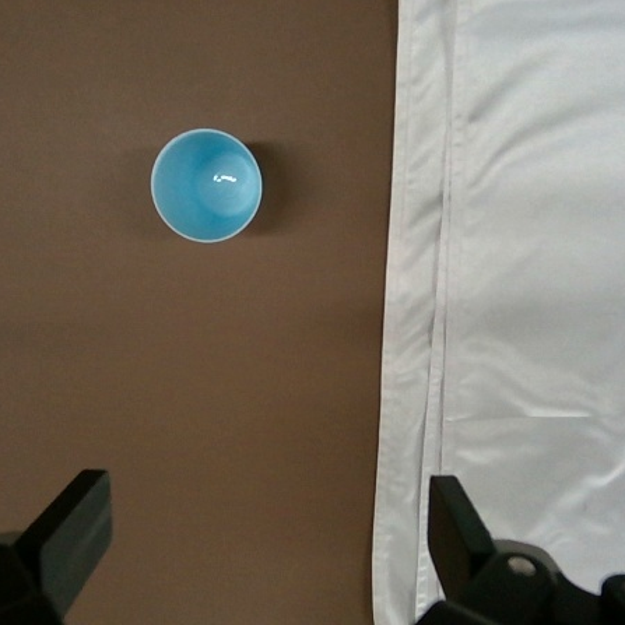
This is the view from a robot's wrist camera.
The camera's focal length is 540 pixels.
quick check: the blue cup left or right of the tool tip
left
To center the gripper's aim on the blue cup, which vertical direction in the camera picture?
up
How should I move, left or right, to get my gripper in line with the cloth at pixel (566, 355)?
right
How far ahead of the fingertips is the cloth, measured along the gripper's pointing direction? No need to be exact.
30 centimetres
